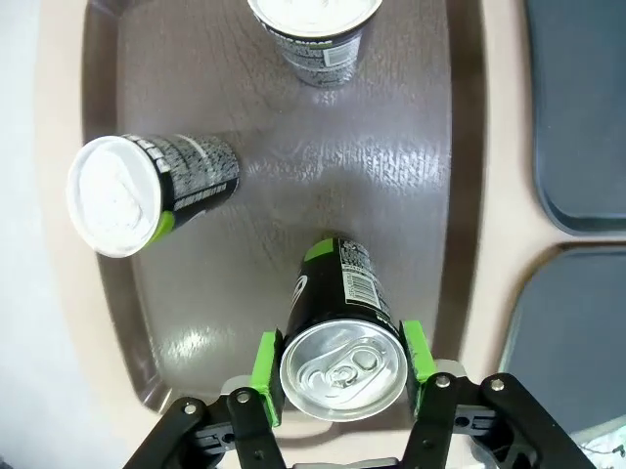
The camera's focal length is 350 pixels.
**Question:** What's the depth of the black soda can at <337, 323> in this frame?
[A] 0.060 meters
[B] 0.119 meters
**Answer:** [B]

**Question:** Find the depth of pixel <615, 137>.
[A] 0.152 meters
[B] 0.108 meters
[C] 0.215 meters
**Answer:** [C]

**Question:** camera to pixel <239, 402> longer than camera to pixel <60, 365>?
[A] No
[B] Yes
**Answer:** [A]

